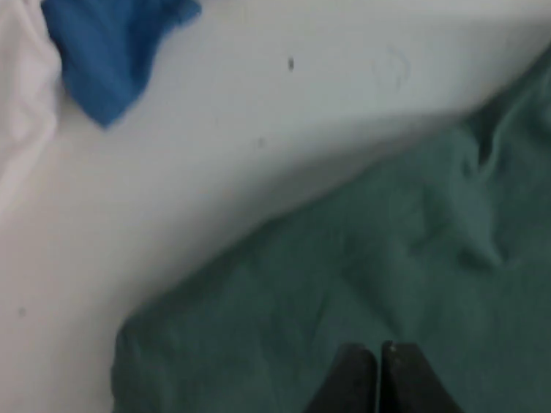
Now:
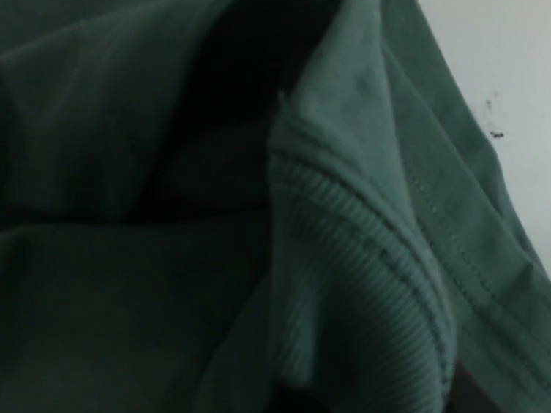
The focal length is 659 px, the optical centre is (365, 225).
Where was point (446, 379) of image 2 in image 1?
on the gripper
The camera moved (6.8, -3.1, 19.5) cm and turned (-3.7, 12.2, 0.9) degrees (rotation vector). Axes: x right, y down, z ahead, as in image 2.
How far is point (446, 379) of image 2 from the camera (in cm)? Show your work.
Same point in image 1: it moves with the camera, so can't triangulate
Depth ≈ 9.6 cm
